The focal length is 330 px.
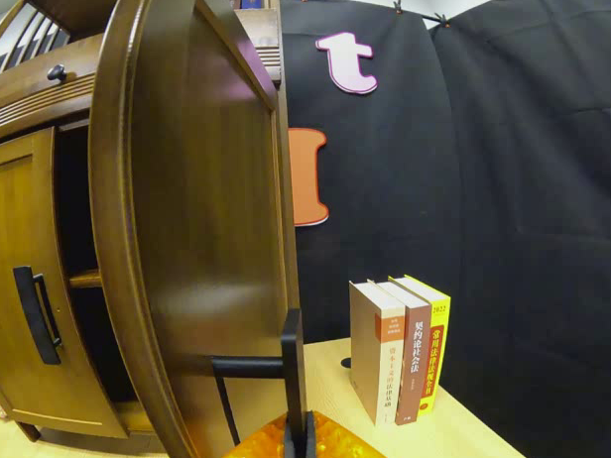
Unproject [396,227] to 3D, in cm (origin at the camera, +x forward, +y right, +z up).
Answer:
(96.6, 28.5, 0.9)

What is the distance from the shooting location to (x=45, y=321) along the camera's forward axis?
27.6 centimetres

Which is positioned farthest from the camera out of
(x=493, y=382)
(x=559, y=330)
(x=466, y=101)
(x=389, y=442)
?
(x=466, y=101)

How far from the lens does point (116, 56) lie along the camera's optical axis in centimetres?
8.2

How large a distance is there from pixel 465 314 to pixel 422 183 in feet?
1.79

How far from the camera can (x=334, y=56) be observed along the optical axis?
909mm

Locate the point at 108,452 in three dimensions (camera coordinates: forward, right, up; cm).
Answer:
(35.9, -37.3, -46.1)

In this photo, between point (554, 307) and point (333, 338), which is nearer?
point (554, 307)

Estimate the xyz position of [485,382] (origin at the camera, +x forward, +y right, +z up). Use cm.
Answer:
(87.0, 65.6, -59.4)

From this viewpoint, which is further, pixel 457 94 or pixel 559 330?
pixel 457 94

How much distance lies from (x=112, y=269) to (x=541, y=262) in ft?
3.31

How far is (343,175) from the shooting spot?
927 millimetres

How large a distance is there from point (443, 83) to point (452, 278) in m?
0.82

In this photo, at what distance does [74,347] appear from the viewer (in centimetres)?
31.3

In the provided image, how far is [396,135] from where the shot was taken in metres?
0.96

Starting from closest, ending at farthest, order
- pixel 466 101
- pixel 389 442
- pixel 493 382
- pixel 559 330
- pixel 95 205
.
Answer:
pixel 95 205
pixel 389 442
pixel 559 330
pixel 493 382
pixel 466 101

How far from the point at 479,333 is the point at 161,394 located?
3.680ft

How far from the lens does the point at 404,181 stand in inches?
38.06

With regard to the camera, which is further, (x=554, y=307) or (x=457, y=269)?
(x=457, y=269)

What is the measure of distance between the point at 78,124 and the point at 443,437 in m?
0.79

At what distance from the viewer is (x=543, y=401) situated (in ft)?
2.07

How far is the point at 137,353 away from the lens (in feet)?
0.31

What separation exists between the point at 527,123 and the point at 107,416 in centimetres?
129.9
